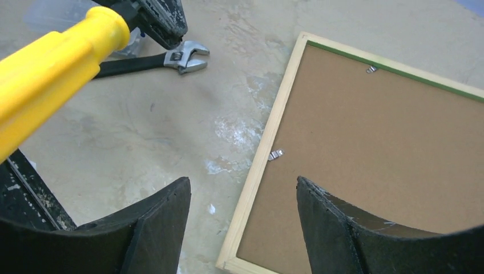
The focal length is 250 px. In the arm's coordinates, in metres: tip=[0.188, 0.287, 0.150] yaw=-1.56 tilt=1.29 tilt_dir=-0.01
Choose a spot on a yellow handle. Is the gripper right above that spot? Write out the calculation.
Yellow handle: at (45, 71)
Going straight down, the gripper lands at: (237, 217)
Gap right in the picture ≈ -0.067 m
Gap up in the picture ≈ 0.011 m
Picture right, in the arm's axes = (cos(yaw), sin(yaw)) = (cos(-1.56), sin(-1.56)) = (0.011, -1.000)
Picture up, in the arm's axes = (-sin(yaw), cos(yaw)) = (1.000, 0.011)
Move = gap right * picture right + gap up * picture up = -0.067 * (0.011, -1.000) + 0.011 * (1.000, 0.011) = (0.010, 0.067) m
Target = tip + move = (0.188, 0.287) + (0.010, 0.067) = (0.198, 0.354) m
Length of the move = sqrt(0.010^2 + 0.067^2) = 0.068 m
Lined up (within 0.02 m)? 0.068 >= 0.02, so no
